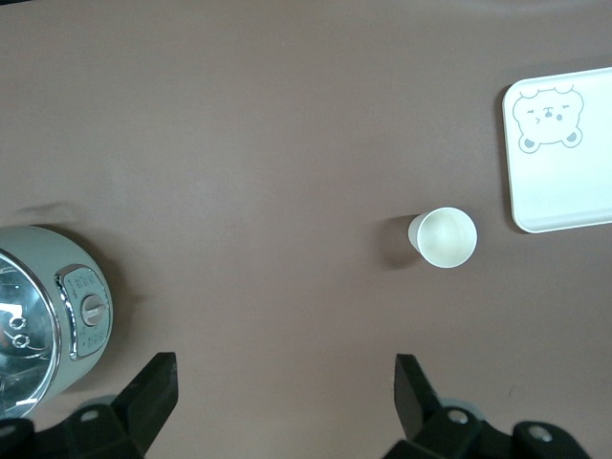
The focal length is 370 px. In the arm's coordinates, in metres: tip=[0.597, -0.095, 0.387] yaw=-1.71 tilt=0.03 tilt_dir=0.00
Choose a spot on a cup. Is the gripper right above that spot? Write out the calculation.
Cup: at (443, 234)
Going straight down, the gripper lands at: (304, 261)
Offset right in the picture ≈ 0.206 m
Offset up in the picture ≈ 0.035 m
Picture right, in the arm's axes = (cos(yaw), sin(yaw)) = (cos(-1.71), sin(-1.71)) = (-0.139, -0.990)
Picture up, in the arm's axes = (-sin(yaw), cos(yaw)) = (0.990, -0.139)
Move = offset right × picture right + offset up × picture up = 0.206 × (-0.139, -0.990) + 0.035 × (0.990, -0.139) = (0.006, -0.209) m
Goal = tip + move = (0.597, -0.095) + (0.006, -0.209) = (0.603, -0.304) m
Length of the move = √(0.006² + (-0.209)²) = 0.209 m
Lined up (within 0.02 m)? 0.209 ≥ 0.02, so no
